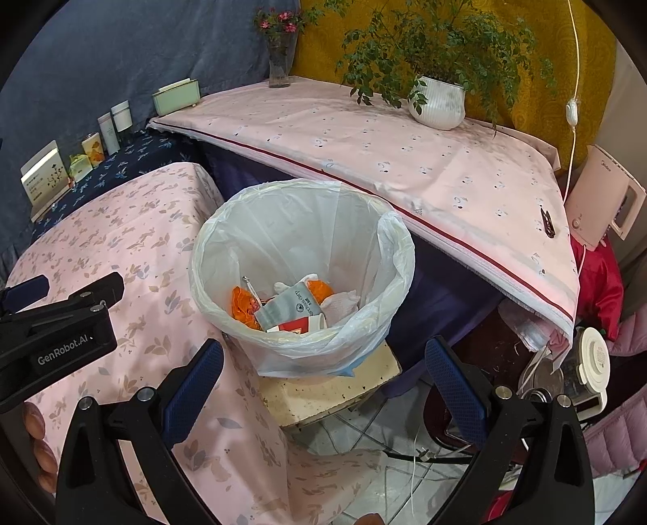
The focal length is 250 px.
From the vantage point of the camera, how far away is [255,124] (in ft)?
1.535

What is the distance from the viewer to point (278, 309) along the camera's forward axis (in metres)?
0.382

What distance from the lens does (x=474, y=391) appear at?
0.066 m

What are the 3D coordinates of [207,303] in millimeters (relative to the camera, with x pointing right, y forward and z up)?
(-109, 213, -29)

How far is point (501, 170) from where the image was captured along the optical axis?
0.409 metres

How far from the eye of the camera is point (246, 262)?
1.220ft

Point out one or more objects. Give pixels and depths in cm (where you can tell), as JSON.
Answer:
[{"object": "green box", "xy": [178, 95], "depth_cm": 65.9}, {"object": "white plastic bag", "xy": [376, 259], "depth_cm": 32.3}, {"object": "flower vase", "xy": [279, 61], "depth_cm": 81.3}, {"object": "potted plant", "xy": [437, 101], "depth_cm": 46.7}, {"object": "appliance", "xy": [603, 198]}]

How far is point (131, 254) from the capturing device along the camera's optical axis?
0.913 feet

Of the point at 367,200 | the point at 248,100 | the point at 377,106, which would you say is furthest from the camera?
the point at 248,100

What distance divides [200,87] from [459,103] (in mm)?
1071

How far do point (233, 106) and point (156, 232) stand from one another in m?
0.617

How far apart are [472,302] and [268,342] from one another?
0.472m

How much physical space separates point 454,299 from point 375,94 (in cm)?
80.7

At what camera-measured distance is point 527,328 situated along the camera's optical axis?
0.813 feet

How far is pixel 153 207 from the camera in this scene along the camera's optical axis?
1.122 feet

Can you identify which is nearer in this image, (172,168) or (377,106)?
(172,168)

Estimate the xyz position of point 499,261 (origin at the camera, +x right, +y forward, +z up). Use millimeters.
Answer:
(202, 241, 12)

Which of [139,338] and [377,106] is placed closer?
[139,338]
